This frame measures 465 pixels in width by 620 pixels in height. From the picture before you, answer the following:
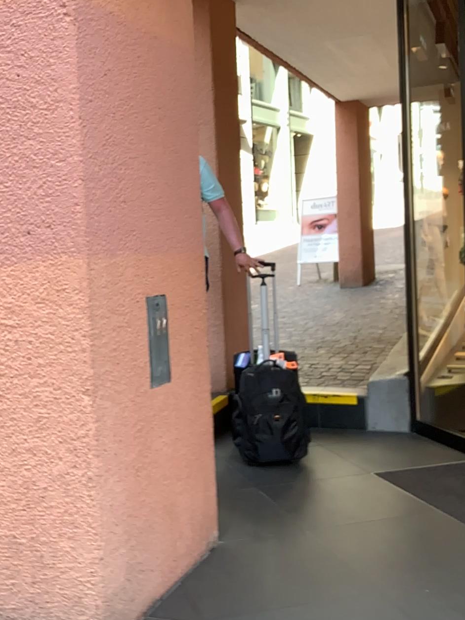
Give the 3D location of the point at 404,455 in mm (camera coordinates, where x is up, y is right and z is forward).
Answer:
(-776, 915, 4321)

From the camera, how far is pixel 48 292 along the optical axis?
227cm

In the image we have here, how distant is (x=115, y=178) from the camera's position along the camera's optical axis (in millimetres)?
2407

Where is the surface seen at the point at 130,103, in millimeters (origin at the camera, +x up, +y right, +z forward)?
(655, -325, 2500)

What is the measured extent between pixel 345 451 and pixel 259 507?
111 cm

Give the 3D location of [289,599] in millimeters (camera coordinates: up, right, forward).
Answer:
(-929, 181, 2586)

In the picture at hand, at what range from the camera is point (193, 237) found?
300cm

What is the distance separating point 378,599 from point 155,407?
933 mm

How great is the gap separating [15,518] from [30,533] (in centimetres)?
6

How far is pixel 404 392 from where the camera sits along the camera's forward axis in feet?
15.6

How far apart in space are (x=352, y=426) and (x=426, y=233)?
129 cm

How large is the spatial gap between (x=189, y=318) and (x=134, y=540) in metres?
0.84

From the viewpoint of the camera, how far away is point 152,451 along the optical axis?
2.63 metres

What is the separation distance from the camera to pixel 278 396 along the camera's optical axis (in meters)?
4.15

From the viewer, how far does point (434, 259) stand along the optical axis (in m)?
4.52

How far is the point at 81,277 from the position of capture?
2250mm

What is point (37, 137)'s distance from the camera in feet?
7.32
